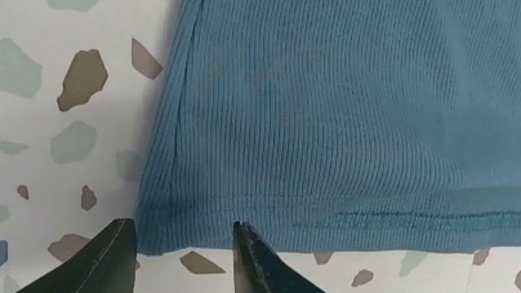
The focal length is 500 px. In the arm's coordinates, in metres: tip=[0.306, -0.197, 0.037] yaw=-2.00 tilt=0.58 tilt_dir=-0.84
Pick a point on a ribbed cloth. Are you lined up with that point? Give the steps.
Ribbed cloth: pixel (390, 79)
Where the gripper would land: (167, 198)
Gap right in the picture ~ 0.082 m
Gap up in the picture ~ 0.037 m
Picture right, in the arm's axes = (cos(yaw), sin(yaw)) = (cos(-2.00), sin(-2.00)) = (-0.416, -0.909)
Picture up, in the arm's axes = (-sin(yaw), cos(yaw)) = (0.909, -0.416)
Move = gap right * picture right + gap up * picture up = 0.082 * (-0.416, -0.909) + 0.037 * (0.909, -0.416) = (0.000, -0.090) m
Target = tip + move = (0.306, -0.197) + (0.000, -0.090) = (0.306, -0.287) m
Distance to move = sqrt(0.000**2 + (-0.090)**2) = 0.090 m
Lined up (within 0.02 m)? 0.090 >= 0.02, so no
